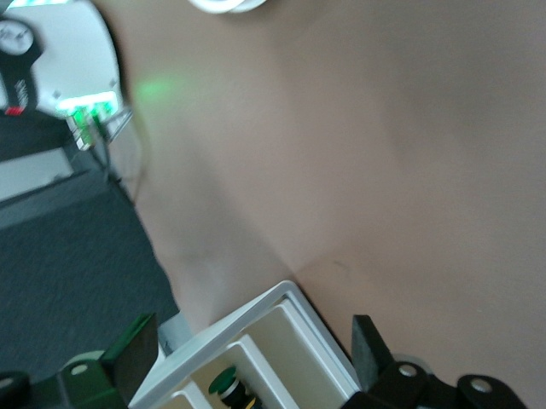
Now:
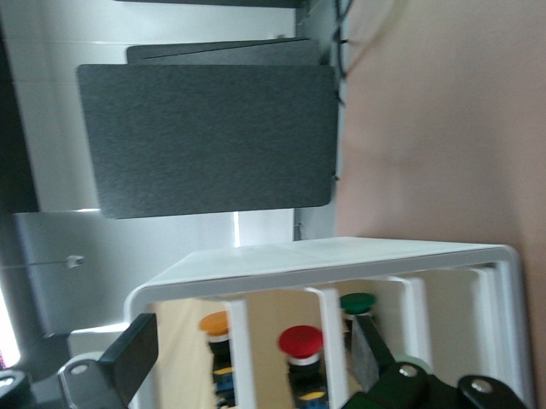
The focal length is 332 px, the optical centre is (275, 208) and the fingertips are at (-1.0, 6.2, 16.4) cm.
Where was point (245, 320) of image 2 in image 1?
out of view
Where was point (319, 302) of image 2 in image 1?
[187, 400]
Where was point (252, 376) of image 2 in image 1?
out of view
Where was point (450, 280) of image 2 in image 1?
[271, 321]
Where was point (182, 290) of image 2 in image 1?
out of view
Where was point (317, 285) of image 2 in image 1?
[178, 387]
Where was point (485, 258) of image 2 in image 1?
[278, 294]
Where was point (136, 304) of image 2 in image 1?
out of view
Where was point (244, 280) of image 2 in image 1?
out of view
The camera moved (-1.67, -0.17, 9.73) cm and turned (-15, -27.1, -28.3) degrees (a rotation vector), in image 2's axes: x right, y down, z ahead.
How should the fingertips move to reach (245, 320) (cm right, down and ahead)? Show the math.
Same point in image 1: out of view, so can't triangulate
Depth ≈ 22.5 cm
Right of the camera = (x − centre x) × depth / focal length = (245 − 275) × 22.5 / 332 = -2.0 cm
Down from the camera = (y − centre y) × depth / focal length = (320 − 208) × 22.5 / 332 = 7.6 cm
From the fingertips = (right, down, depth) − fingertips = (-2.0, 7.6, 22.5) − (-1.0, 6.2, 16.4) = (-1.0, 1.4, 6.1) cm
Between the fingers? no
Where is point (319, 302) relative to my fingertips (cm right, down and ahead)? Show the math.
Same point in image 1: (187, 400)
Lens distortion: small, but there's too little parallax to triangulate reliably
Depth ≈ 26.1 cm
Right of the camera = (x − centre x) × depth / focal length = (319 − 275) × 26.1 / 332 = 3.5 cm
Down from the camera = (y − centre y) × depth / focal length = (302 − 208) × 26.1 / 332 = 7.4 cm
From the fingertips = (right, down, depth) − fingertips = (3.5, 7.4, 26.1) − (-1.0, 6.2, 16.4) = (4.5, 1.2, 9.7) cm
Between the fingers? no
